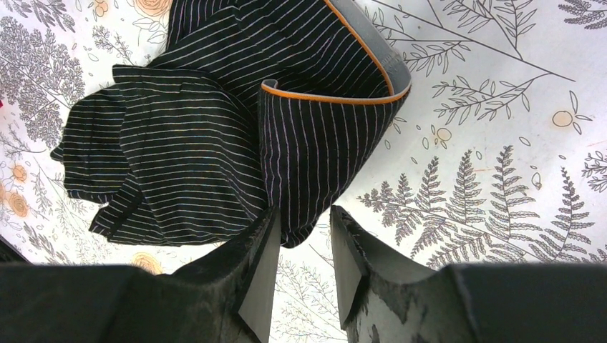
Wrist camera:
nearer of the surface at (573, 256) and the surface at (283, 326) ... the surface at (573, 256)
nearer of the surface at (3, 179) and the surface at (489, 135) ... the surface at (489, 135)
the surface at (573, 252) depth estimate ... 7 in
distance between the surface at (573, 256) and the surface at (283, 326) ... 8 in
